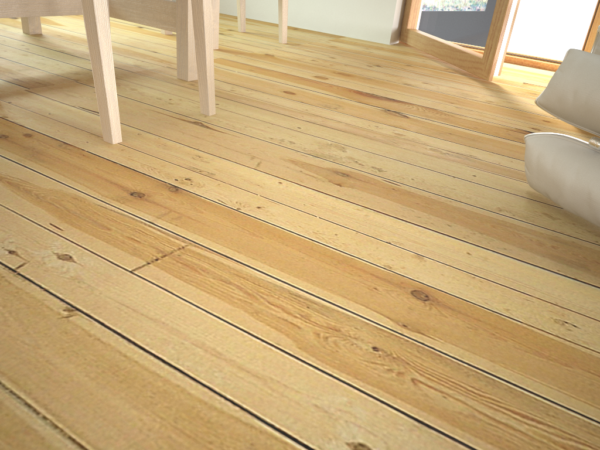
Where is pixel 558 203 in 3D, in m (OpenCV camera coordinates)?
(0.50, -0.01, 1.01)

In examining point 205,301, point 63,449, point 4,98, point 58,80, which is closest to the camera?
point 63,449

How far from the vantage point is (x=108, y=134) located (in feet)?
3.73

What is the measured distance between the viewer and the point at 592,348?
668 millimetres

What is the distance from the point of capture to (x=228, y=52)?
86.9 inches

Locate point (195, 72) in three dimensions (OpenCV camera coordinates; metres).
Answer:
(-0.34, -0.45, 1.71)

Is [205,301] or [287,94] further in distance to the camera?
[287,94]

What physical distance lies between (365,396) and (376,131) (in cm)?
95

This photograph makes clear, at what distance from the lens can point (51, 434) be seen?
18.9 inches

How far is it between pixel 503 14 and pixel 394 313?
5.62 ft

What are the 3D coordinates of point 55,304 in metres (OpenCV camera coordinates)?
(-0.30, 0.12, 0.64)

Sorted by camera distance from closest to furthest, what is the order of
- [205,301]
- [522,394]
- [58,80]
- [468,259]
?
[522,394], [205,301], [468,259], [58,80]

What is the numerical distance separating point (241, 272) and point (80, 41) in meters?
1.76

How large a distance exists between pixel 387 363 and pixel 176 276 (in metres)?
0.31

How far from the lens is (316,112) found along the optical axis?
1.52m

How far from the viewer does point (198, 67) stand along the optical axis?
1.35 meters

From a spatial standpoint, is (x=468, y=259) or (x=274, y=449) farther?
(x=468, y=259)

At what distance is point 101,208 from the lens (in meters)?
0.88

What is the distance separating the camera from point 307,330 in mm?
646

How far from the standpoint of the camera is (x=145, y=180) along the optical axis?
0.99m

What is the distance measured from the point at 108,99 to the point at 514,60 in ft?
7.28

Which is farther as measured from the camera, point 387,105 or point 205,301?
point 387,105

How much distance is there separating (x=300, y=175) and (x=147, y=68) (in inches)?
39.1
